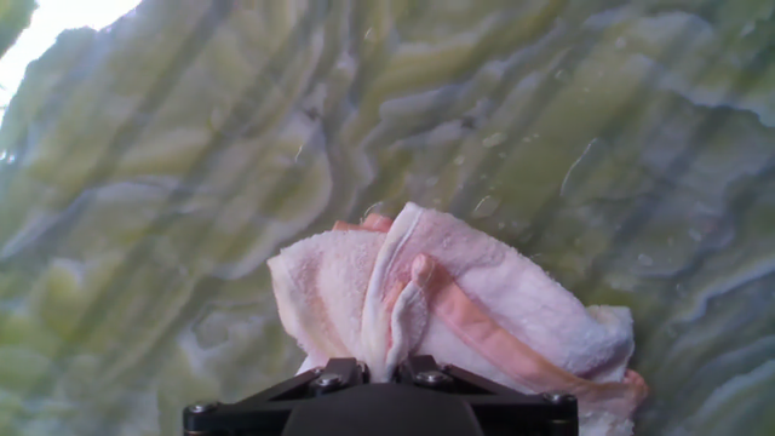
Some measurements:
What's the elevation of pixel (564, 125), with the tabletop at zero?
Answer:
approximately 0.0 centimeters
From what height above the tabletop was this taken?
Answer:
approximately 28.8 centimeters
